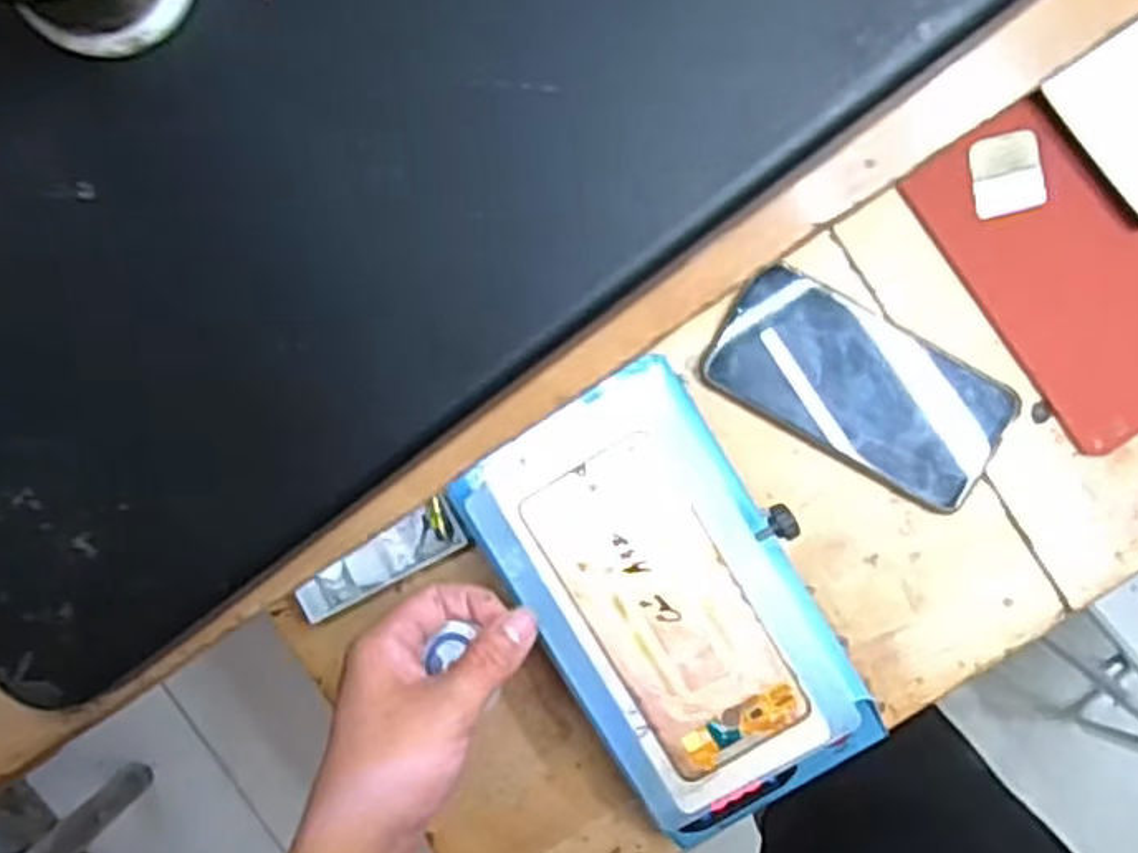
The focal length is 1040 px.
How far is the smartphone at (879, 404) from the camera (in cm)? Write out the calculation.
Edge pixels: (728, 315), (990, 462)
True span parallel to the image plane ≈ 17.1 cm
Span in the image = sqrt((990 - 728)^2 + (462 - 315)^2) = 300 px
Depth = focal length * true span / span in the image = 1040 * 17.1 / 300 = 59.3 cm
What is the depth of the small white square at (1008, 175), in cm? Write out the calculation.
Edge pixels: (1000, 134), (1014, 215)
True span parallel to the image plane ≈ 4.6 cm
Span in the image = sqrt((1014 - 1000)^2 + (215 - 134)^2) = 82 px
Depth = focal length * true span / span in the image = 1040 * 4.6 / 82 = 58.3 cm
